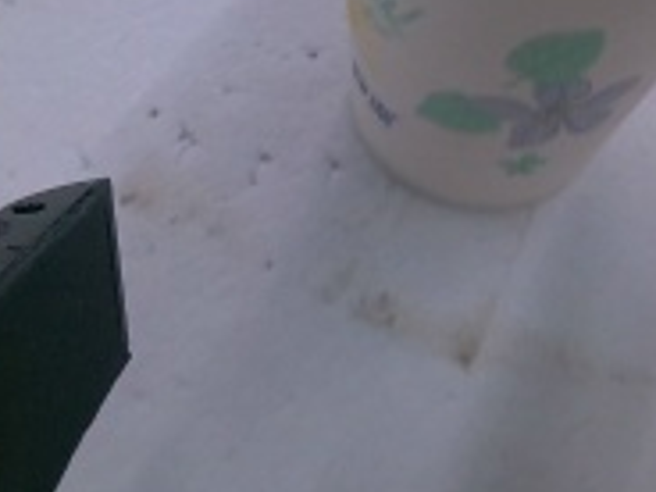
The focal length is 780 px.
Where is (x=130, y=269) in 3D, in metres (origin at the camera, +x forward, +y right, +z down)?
(0.146, -0.037, 0.004)

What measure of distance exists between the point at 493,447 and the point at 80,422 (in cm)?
7.3

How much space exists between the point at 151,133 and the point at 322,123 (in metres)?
0.035

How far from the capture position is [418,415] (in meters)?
0.136

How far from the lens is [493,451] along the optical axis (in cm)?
13.3

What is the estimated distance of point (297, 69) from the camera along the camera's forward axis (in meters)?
0.167

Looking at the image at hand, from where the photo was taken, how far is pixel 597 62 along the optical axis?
0.338 ft

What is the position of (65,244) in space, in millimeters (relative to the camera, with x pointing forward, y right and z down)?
(88, -29, 0)

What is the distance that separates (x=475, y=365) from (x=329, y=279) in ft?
0.102

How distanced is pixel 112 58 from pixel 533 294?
101 millimetres

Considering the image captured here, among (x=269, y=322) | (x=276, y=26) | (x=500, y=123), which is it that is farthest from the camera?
(x=276, y=26)

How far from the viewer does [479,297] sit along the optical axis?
5.72 inches

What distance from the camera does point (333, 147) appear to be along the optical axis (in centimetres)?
15.9

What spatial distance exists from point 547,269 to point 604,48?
5.8 centimetres

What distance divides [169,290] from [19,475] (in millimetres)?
69

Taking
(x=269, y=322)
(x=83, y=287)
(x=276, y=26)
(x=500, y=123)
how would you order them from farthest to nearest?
(x=276, y=26) > (x=269, y=322) > (x=500, y=123) > (x=83, y=287)

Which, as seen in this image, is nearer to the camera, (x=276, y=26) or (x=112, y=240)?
(x=112, y=240)

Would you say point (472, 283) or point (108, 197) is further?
point (472, 283)

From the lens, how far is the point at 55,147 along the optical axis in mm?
157

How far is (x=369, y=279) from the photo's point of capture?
0.480ft

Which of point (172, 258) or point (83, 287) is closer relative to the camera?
point (83, 287)

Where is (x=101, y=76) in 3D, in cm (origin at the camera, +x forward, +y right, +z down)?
(16.5, -4.8, -3.6)

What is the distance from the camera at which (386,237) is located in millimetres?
150
